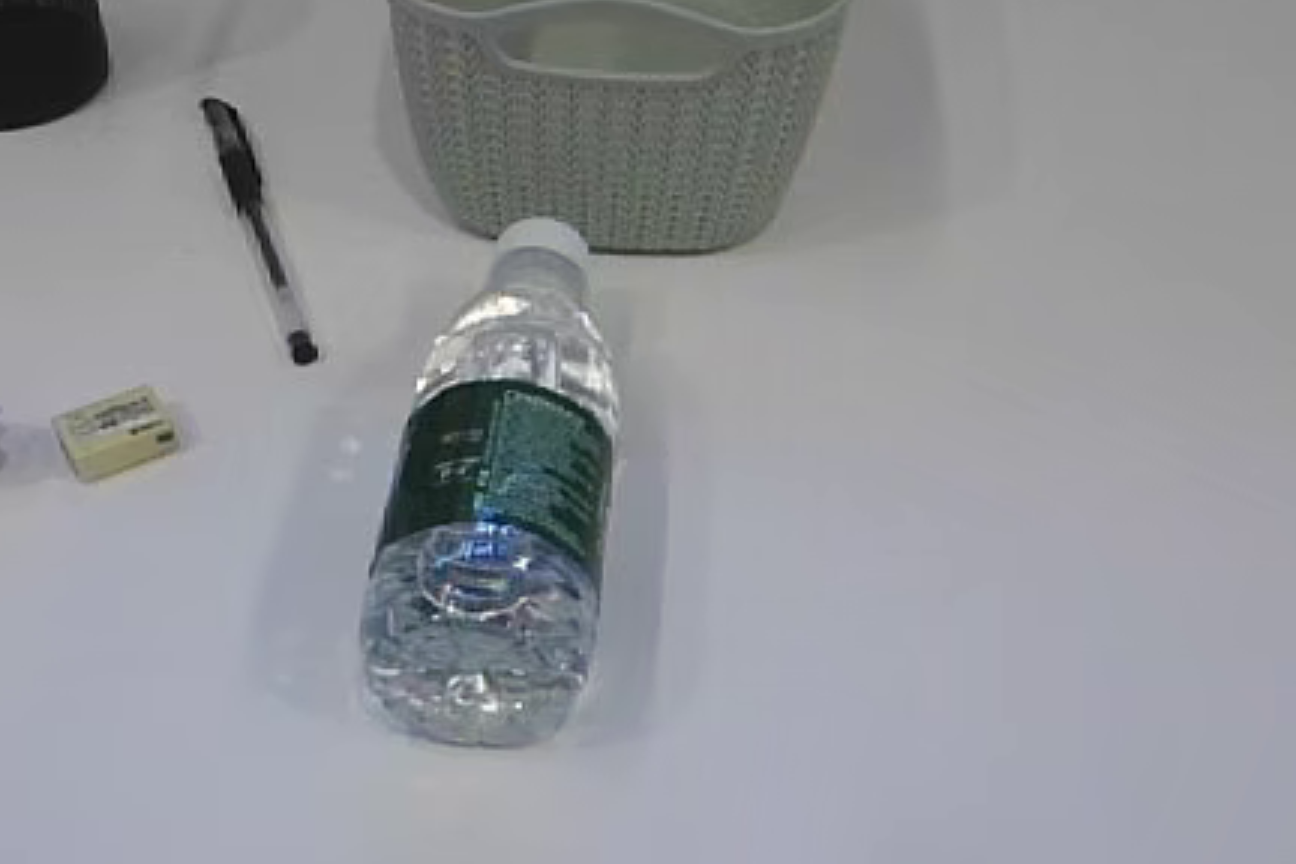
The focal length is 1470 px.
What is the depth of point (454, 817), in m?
0.380
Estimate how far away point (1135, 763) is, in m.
0.390
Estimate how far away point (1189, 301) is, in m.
0.506
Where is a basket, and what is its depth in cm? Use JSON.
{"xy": [613, 106], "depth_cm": 46.1}
